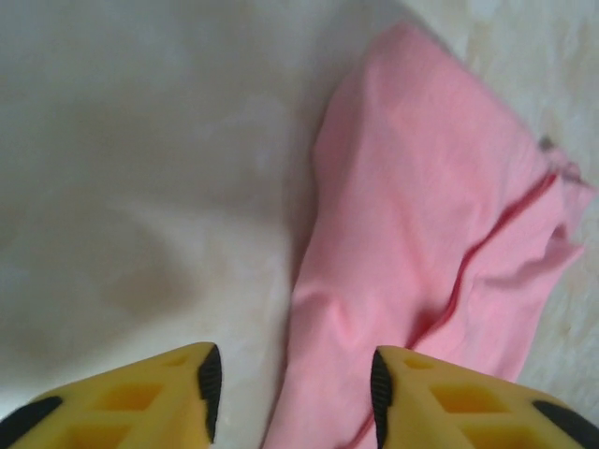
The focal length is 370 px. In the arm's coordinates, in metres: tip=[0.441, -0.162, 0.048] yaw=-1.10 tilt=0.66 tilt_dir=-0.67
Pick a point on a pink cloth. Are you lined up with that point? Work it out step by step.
Pink cloth: at (440, 250)
Going straight down, the gripper lands at: (242, 319)
Gap right in the picture ≈ 0.066 m
Gap up in the picture ≈ 0.019 m
Picture right, in the arm's axes = (cos(yaw), sin(yaw)) = (cos(-1.10), sin(-1.10)) = (0.454, -0.891)
Picture up, in the arm's axes = (-sin(yaw), cos(yaw)) = (0.891, 0.454)
Move = gap right · picture right + gap up · picture up = 0.066 · (0.454, -0.891) + 0.019 · (0.891, 0.454) = (0.047, -0.050) m
Target = tip + move = (0.441, -0.162) + (0.047, -0.050) = (0.488, -0.212) m
Distance to move = √(0.047² + (-0.050)²) = 0.069 m
Lined up (within 0.02 m)? 0.069 ≥ 0.02, so no
